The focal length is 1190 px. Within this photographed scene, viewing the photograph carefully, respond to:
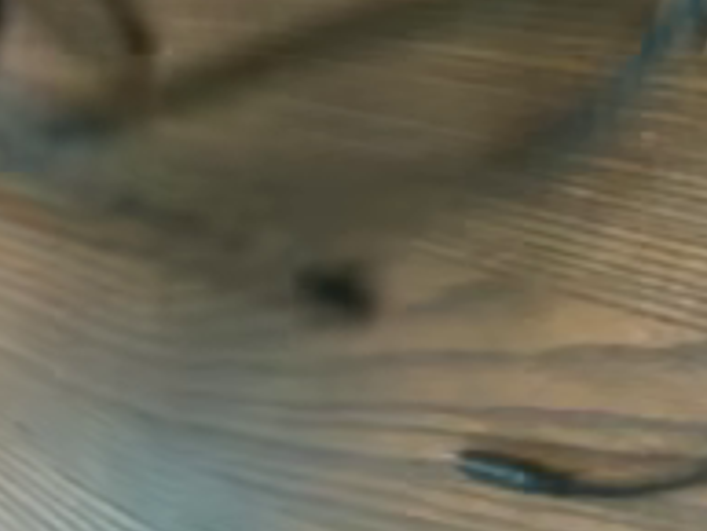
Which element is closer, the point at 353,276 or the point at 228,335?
the point at 353,276

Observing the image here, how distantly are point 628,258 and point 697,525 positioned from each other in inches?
2.75

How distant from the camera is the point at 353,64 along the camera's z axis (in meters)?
0.376

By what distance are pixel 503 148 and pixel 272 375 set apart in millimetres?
118

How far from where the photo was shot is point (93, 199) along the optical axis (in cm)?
47.7

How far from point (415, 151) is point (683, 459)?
0.124 m

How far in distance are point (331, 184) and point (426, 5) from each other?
2.51 inches

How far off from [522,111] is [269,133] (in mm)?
106

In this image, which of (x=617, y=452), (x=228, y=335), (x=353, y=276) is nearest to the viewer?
(x=617, y=452)

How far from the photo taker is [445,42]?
34.9 centimetres

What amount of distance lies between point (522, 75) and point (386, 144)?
0.174 feet

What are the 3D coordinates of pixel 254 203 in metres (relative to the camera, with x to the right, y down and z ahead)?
(-0.031, -0.020, 0.407)

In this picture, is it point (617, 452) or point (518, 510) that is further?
point (518, 510)

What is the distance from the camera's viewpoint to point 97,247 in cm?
47.6

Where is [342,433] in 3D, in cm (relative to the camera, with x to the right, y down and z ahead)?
(-0.3, 5.3, 37.4)

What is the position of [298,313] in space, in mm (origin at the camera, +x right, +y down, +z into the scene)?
(-17, 16, 390)

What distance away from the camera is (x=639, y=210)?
0.298 metres

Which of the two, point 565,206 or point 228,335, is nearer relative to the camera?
point 565,206

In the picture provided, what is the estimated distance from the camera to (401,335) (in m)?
0.357

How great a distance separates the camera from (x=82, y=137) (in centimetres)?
48.4

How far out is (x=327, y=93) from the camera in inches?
15.10

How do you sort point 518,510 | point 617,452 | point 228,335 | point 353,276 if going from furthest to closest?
point 228,335 → point 353,276 → point 518,510 → point 617,452

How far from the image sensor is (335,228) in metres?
0.379
